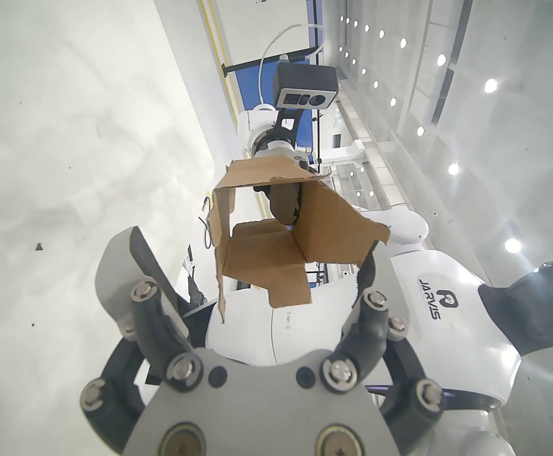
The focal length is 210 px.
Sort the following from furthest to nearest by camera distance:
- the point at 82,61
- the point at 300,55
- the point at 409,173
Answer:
the point at 409,173 > the point at 300,55 > the point at 82,61

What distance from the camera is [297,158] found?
27.2cm

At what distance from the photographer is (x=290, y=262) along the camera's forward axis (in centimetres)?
18.9

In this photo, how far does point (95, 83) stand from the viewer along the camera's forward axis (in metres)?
0.278

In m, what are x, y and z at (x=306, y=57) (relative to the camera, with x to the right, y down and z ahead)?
(0.485, -2.022, 2.300)

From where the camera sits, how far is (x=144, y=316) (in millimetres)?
67

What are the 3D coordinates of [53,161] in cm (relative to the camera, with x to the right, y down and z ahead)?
(-24.6, -8.2, 22.4)

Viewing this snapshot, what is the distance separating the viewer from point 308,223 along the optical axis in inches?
7.25

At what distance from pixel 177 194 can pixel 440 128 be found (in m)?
5.486

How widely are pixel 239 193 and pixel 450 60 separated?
4587 millimetres

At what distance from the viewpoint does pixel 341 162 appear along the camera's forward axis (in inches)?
246.57

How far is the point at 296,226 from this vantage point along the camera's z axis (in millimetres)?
220

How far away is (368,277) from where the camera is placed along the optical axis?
0.324 ft

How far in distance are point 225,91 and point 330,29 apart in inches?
221.29

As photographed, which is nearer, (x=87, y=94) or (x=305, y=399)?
(x=305, y=399)

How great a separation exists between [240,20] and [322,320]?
3040 mm

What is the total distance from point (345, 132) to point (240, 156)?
15.840ft

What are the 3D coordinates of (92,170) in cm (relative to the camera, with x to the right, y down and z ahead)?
(-23.8, -8.5, 27.5)

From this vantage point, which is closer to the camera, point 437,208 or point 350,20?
point 437,208

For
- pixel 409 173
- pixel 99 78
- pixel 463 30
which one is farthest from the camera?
pixel 409 173

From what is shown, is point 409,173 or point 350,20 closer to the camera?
point 409,173

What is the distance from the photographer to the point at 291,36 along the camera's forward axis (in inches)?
86.18

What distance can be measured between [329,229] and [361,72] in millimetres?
8056
